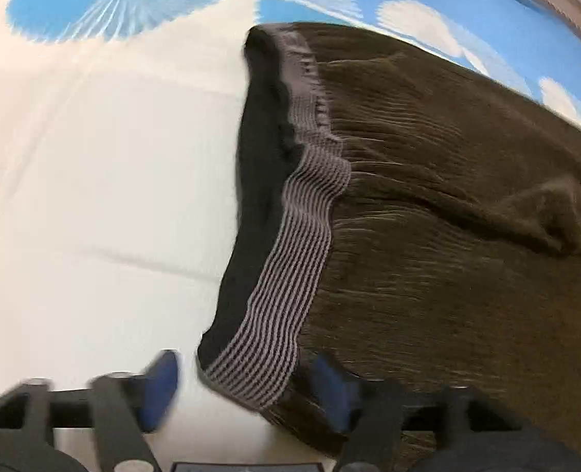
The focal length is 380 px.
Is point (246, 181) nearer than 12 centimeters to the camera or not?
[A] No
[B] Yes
A

